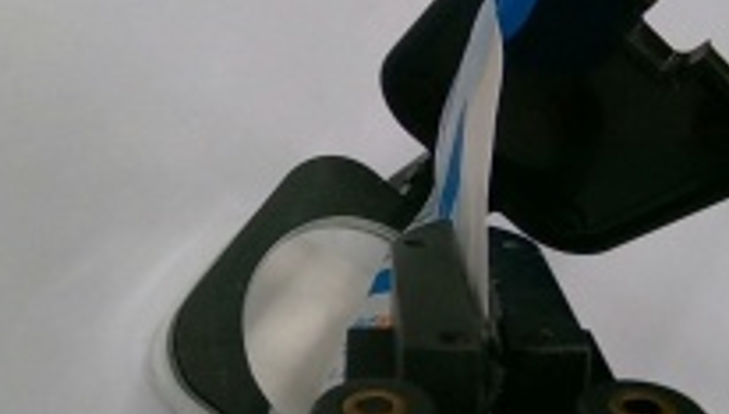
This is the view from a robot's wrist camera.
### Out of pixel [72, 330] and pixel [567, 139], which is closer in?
pixel [567, 139]

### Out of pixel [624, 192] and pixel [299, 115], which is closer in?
pixel [624, 192]

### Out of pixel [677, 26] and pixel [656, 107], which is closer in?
pixel [656, 107]

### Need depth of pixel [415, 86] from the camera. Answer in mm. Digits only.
187

